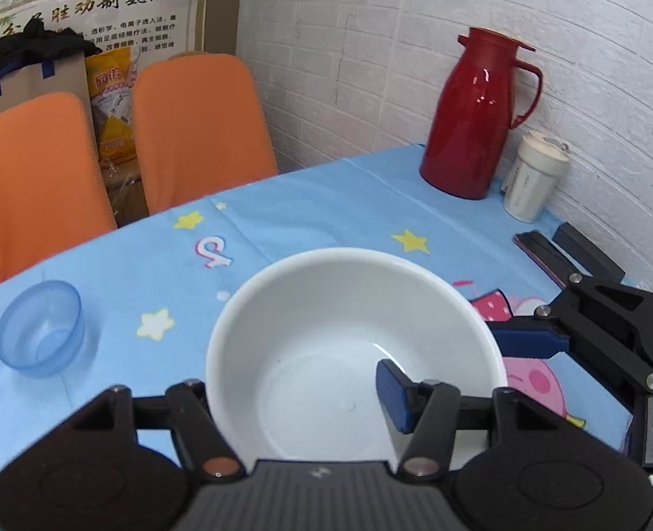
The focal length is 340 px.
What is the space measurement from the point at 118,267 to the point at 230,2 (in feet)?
3.95

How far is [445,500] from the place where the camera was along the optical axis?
49 mm

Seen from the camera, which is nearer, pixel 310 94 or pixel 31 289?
pixel 31 289

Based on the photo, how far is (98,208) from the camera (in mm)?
645

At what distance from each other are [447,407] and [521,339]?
6.8 cm

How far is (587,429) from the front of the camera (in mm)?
242

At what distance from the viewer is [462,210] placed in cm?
52.3

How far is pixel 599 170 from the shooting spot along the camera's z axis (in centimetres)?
43.1

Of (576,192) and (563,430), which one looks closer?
(563,430)

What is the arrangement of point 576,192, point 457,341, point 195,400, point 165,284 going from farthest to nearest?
point 576,192 → point 165,284 → point 457,341 → point 195,400

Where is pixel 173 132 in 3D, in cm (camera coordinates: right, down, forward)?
(-38.2, -33.9, 75.0)

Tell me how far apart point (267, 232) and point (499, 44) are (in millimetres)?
457

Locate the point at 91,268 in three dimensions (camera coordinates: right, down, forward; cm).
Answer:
(-27.2, 0.0, 32.8)

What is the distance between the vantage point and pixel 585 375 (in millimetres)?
295

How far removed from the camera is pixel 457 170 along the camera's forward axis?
53.4 centimetres

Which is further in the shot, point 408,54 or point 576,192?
point 408,54

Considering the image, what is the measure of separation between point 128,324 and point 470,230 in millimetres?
462

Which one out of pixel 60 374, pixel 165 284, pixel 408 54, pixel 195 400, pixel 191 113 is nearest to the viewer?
pixel 195 400

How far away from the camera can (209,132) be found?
0.82m

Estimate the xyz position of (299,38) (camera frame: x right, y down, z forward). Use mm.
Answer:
(-79, -681, 858)

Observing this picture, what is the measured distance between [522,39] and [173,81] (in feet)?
2.58

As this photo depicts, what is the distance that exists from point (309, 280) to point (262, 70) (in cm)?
117.8

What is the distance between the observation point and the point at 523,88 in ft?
1.57
